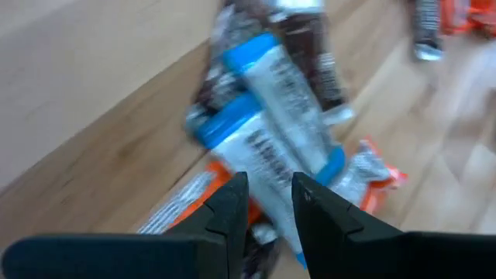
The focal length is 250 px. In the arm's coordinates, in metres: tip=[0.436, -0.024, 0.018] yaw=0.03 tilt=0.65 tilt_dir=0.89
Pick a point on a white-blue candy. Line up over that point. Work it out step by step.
White-blue candy: pixel (272, 182)
Where the gripper would land: (262, 184)
Offset right in the image ≈ 0.005 m
Offset up in the image ≈ 0.001 m
Image right, in the arm's axes = (cos(yaw), sin(yaw)) = (cos(0.03), sin(0.03)) = (1.000, 0.030)
Image up, in the arm's axes = (-sin(yaw), cos(yaw)) = (-0.030, 1.000)
Move = offset right * image right + offset up * image up = 0.005 * (1.000, 0.030) + 0.001 * (-0.030, 1.000) = (0.005, 0.001) m
Target = tip + move = (0.436, -0.024) + (0.005, 0.001) = (0.441, -0.023) m
Distance to move = sqrt(0.005^2 + 0.001^2) = 0.005 m
Lined up before moving (within 0.02 m)? 0.005 < 0.02, so yes
